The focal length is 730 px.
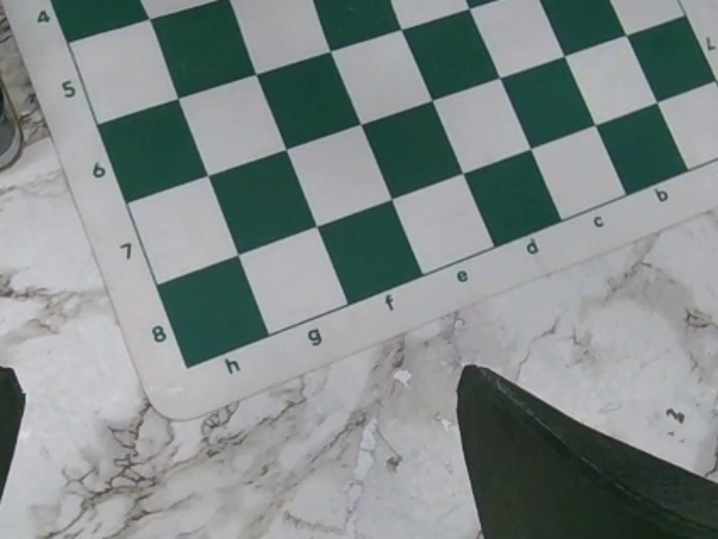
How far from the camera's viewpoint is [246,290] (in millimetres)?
311

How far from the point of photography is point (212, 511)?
0.291m

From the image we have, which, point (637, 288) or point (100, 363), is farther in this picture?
point (637, 288)

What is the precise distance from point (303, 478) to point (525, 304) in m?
0.128

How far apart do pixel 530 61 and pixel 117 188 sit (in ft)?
0.674

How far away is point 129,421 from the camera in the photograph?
288 millimetres

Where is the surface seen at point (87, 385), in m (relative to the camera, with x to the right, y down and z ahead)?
(-0.111, 0.047, 0.286)

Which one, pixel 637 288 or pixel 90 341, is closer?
pixel 90 341

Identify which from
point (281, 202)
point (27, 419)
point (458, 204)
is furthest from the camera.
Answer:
point (458, 204)

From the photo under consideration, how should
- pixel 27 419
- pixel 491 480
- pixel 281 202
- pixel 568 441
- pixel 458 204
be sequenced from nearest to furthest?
pixel 568 441
pixel 491 480
pixel 27 419
pixel 281 202
pixel 458 204

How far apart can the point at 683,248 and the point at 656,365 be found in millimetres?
59

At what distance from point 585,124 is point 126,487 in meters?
0.269

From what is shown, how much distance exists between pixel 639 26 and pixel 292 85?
0.182 m

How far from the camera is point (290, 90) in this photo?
332 mm

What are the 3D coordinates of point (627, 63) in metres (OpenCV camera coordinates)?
(0.131, -0.101, 0.382)

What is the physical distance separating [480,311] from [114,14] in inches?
8.25

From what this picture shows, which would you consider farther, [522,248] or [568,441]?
[522,248]

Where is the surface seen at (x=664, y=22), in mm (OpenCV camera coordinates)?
(152, -124, 392)

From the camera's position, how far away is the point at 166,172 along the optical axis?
310mm

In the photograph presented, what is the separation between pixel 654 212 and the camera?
370 mm

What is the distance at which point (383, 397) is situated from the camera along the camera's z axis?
0.319 meters

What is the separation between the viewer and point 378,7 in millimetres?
351

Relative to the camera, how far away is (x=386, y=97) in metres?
0.344
